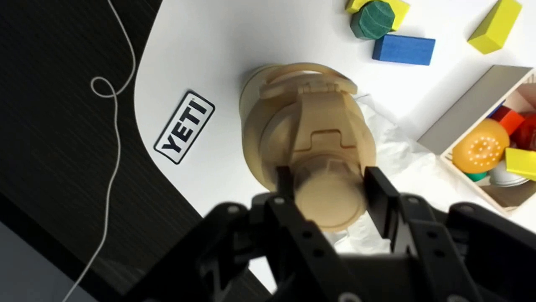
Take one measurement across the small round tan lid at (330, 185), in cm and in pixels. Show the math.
True size ≈ 3.9 cm
Opposite edges: (330, 157), (330, 231)
Size in pixels = 231 - 157 = 74 px
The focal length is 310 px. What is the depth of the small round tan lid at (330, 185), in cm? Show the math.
Depth = focal length · true size / size in pixels = 310 · 3.9 / 74 = 16.3 cm
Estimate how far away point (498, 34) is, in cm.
35.6
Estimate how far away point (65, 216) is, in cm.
136.3
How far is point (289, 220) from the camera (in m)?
0.106
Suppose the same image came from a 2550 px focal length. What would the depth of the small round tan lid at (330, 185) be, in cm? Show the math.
Depth = focal length · true size / size in pixels = 2550 · 3.9 / 74 = 134.4 cm
